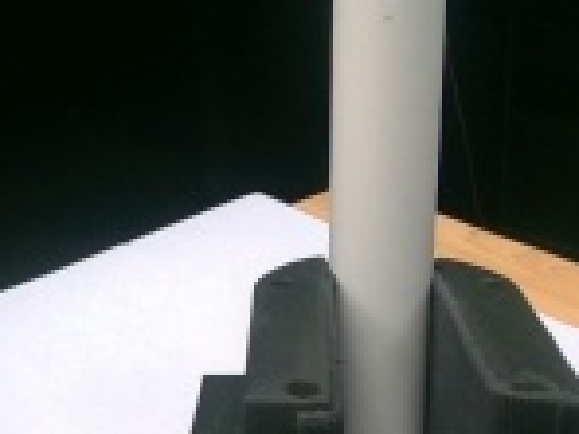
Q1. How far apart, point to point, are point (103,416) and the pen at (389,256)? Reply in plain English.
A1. Just about 386 mm.

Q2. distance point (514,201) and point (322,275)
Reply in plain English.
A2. I get 1734 mm.

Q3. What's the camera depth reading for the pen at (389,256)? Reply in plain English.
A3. Estimated at 96 mm.

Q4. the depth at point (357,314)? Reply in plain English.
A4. The camera is 97 mm from point (357,314).

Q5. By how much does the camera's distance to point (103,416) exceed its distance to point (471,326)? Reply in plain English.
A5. Something like 364 mm.

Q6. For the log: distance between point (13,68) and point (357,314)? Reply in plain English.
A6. My estimate is 863 mm.

